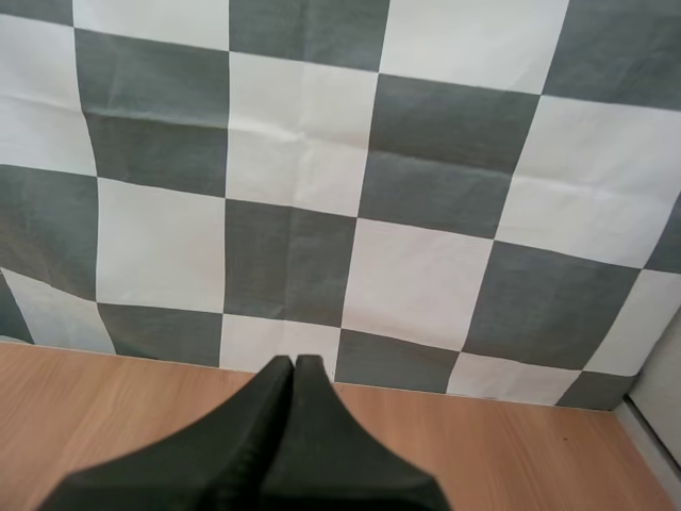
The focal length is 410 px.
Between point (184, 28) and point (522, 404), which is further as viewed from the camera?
point (522, 404)

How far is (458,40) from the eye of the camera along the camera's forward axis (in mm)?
389

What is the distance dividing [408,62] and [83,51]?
0.33 m

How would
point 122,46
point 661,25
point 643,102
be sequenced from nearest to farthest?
point 661,25 → point 643,102 → point 122,46

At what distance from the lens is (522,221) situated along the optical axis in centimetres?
45.2

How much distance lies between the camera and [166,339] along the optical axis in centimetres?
54.7

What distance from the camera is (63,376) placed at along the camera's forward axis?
1.673 feet

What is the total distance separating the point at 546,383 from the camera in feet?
1.79

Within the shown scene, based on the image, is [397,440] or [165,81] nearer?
[165,81]

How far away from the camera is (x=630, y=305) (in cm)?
47.4

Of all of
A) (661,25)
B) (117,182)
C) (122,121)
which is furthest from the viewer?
(117,182)

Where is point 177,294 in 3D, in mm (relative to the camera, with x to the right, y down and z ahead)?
(-213, 44, 529)

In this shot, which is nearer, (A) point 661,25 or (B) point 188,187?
(A) point 661,25

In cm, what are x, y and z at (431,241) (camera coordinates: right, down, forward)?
(10.2, -2.2, 47.7)

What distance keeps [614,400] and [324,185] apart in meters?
0.49

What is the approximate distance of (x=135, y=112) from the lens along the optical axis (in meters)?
0.45

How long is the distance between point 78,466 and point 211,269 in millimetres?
247

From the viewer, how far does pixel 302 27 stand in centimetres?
40.3

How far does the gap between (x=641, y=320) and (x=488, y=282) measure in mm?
187

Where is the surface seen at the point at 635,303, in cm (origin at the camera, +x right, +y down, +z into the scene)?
(33.9, 5.1, 47.3)

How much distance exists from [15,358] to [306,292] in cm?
38.4

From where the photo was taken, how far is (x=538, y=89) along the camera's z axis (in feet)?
1.30

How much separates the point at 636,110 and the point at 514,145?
0.11 meters
